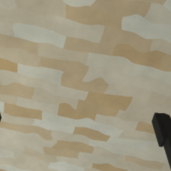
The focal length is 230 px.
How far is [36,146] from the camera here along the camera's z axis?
18.86 inches

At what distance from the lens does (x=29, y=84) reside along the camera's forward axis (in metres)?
0.389

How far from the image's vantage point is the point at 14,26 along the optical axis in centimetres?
33.2

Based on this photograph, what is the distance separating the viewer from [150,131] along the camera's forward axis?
43.5cm

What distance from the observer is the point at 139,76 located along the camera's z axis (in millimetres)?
370

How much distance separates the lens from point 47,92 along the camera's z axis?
1.305 ft
